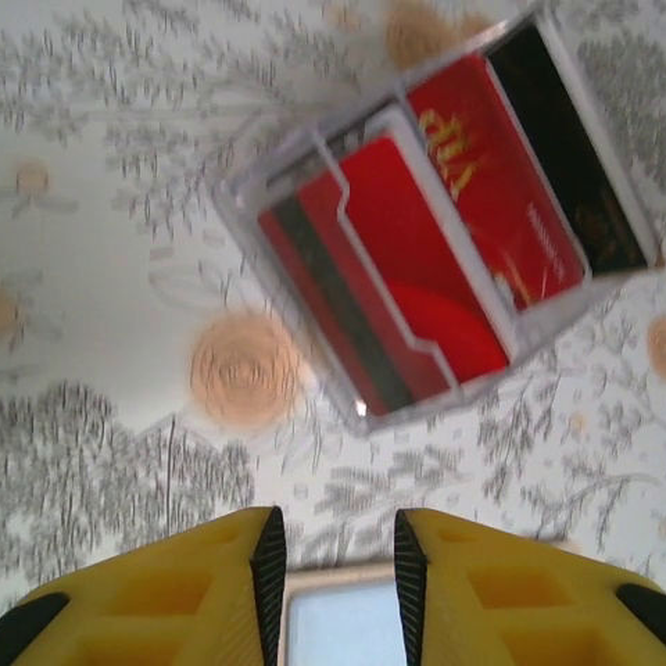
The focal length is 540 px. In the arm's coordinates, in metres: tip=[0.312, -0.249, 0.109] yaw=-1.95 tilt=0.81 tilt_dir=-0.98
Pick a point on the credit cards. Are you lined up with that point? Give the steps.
Credit cards: at (439, 264)
Going straight down, the gripper lands at: (193, 489)
Gap right in the picture ≈ 0.065 m
Gap up in the picture ≈ 0.070 m
Picture right, in the arm's axes = (cos(yaw), sin(yaw)) = (cos(-1.95), sin(-1.95)) = (-0.370, -0.929)
Picture up, in the arm's axes = (-sin(yaw), cos(yaw)) = (0.929, -0.370)
Move = gap right × picture right + gap up × picture up = 0.065 × (-0.370, -0.929) + 0.070 × (0.929, -0.370) = (0.041, -0.086) m
Target = tip + move = (0.312, -0.249) + (0.041, -0.086) = (0.353, -0.335) m
Distance to move = √(0.041² + (-0.086)²) = 0.095 m
Lined up (within 0.02 m)? 0.095 ≥ 0.02, so no
